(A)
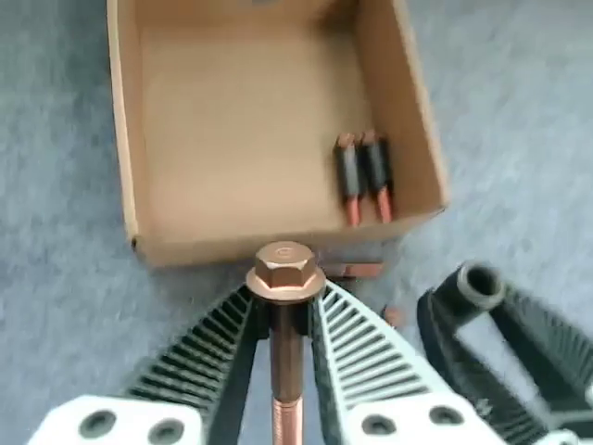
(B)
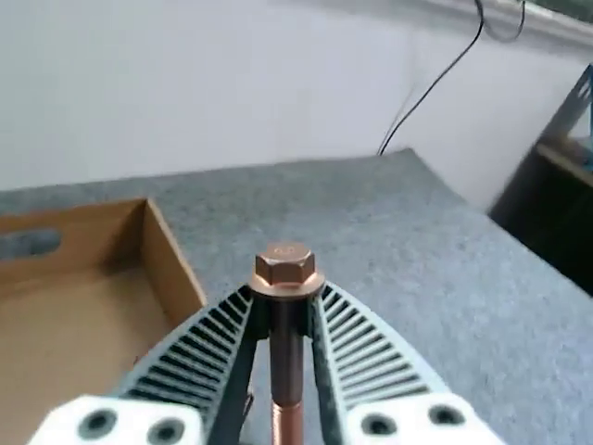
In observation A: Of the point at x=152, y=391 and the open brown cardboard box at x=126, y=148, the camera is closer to the point at x=152, y=391.
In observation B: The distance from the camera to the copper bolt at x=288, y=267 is 11 cm.
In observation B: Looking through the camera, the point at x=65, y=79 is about 36 cm away.
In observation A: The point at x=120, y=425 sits 7 cm from the camera.
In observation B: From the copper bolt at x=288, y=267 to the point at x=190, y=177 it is 42 cm.
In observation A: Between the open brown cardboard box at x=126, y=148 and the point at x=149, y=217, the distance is 6 cm.
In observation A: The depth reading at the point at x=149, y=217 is 26 cm.
